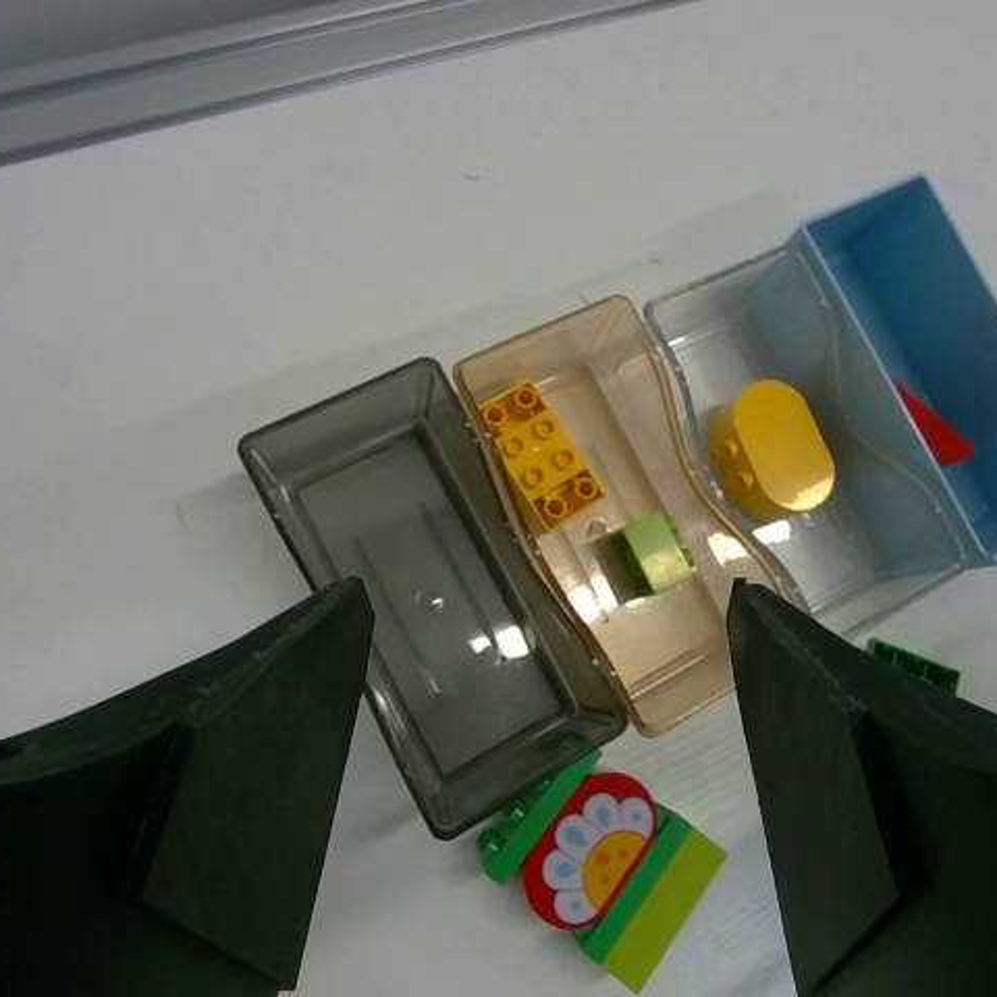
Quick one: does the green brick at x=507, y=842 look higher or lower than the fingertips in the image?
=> lower
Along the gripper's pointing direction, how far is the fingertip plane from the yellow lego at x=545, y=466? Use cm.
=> 16
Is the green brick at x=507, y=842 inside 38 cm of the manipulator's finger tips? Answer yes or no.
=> yes
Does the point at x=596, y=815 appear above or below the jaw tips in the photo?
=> below
